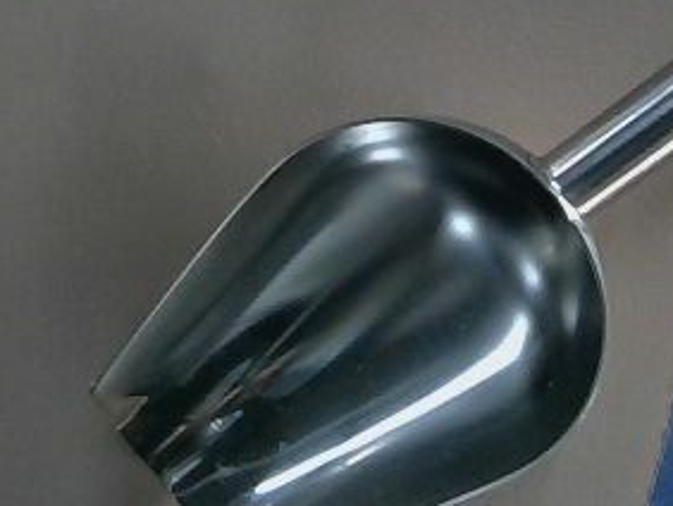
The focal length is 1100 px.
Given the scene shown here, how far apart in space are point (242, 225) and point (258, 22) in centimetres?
6.4

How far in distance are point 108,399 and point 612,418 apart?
0.461 feet

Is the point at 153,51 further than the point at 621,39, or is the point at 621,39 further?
the point at 153,51

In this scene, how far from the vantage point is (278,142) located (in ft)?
1.032

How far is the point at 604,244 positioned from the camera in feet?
0.996

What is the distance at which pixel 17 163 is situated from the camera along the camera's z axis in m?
0.327

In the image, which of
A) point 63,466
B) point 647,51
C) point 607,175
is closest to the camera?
point 607,175

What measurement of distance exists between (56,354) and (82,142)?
0.063 meters

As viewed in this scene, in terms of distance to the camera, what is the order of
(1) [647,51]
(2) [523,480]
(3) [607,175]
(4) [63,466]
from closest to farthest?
1. (3) [607,175]
2. (1) [647,51]
3. (2) [523,480]
4. (4) [63,466]

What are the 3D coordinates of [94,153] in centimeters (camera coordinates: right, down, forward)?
(-7.0, -2.9, 32.3)

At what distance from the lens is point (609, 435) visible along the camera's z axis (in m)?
0.311

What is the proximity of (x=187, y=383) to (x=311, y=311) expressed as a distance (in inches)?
1.70

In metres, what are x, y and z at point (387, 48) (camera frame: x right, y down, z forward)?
(0.014, -0.057, 0.306)

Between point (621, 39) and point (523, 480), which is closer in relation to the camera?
point (621, 39)

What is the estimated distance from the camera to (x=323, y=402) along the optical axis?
29.8cm

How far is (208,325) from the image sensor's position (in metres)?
0.300

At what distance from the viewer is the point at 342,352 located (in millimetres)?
293

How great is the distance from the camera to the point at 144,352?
30.6 cm

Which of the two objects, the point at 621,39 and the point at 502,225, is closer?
the point at 502,225

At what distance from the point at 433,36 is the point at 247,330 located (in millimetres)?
95

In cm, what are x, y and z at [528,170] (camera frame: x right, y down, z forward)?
(4.5, -1.9, 25.7)

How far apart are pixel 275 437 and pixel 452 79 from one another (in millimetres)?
110

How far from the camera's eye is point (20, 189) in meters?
0.328
